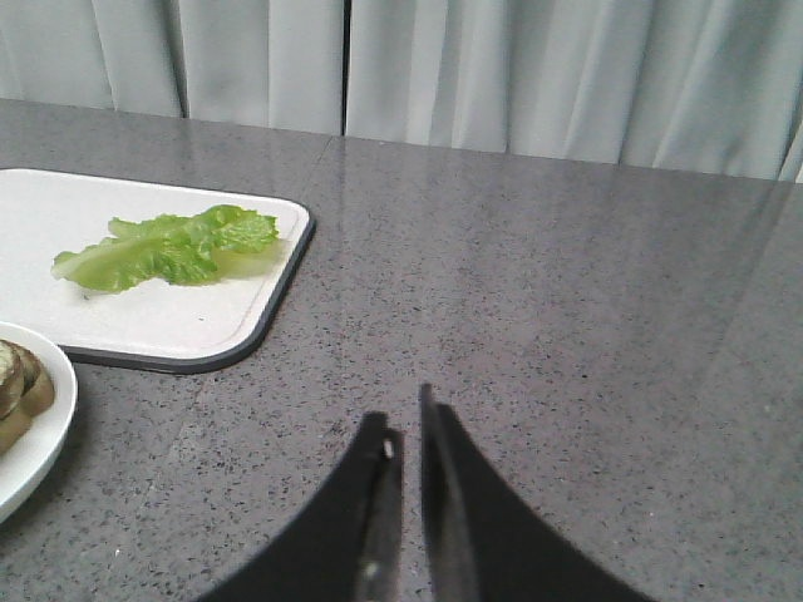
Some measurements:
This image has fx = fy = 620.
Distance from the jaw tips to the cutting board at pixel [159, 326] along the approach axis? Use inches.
Approx. 10.7 inches.
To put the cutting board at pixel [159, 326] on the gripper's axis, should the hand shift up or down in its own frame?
Down.
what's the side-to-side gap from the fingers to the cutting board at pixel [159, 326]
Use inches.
Left by 6.3 inches.
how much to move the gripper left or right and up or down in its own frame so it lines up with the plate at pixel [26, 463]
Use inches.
Left by 7.2 inches, then down by 4.5 inches.
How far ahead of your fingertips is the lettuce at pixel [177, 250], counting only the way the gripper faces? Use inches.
Approx. 13.4 inches.
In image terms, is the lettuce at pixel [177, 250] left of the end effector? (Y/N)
Y.
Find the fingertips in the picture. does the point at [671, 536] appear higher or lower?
Lower.
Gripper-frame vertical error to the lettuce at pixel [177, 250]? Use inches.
Down by 2.6 inches.
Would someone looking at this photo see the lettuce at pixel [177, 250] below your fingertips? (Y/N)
N.
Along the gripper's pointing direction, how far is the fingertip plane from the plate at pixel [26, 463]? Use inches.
Approx. 6.0 inches.
